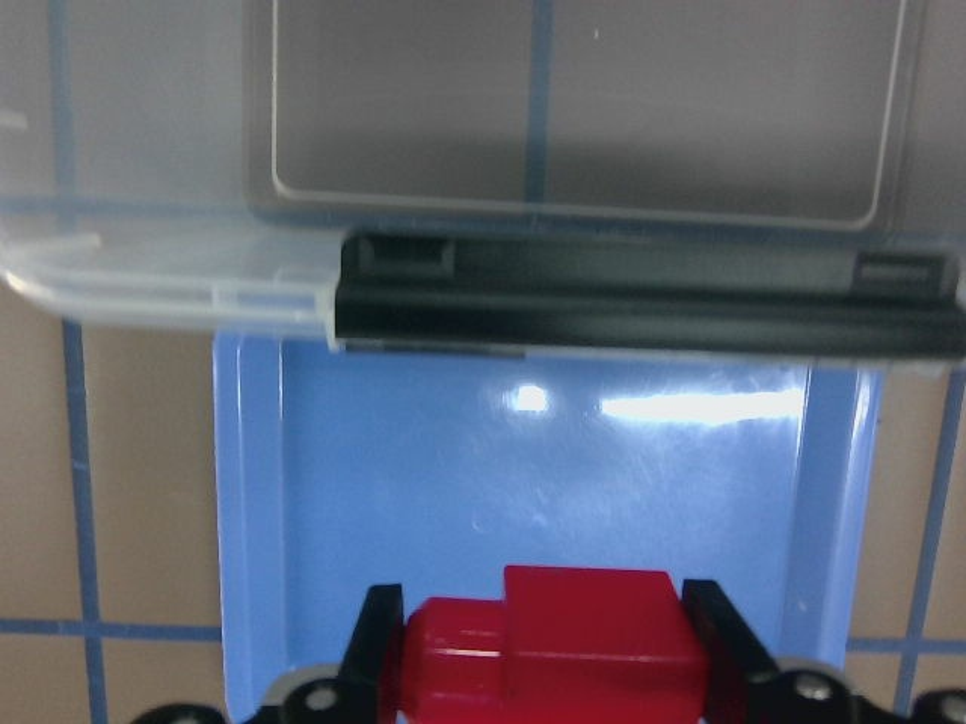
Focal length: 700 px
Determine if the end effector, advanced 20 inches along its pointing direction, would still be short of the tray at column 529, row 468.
No.
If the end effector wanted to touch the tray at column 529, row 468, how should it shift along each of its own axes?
Right: 1.0 centimeters, down: 2.2 centimeters, forward: 21.8 centimeters.
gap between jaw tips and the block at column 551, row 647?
Roughly 2.8 centimeters.
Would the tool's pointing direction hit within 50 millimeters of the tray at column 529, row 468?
Yes.
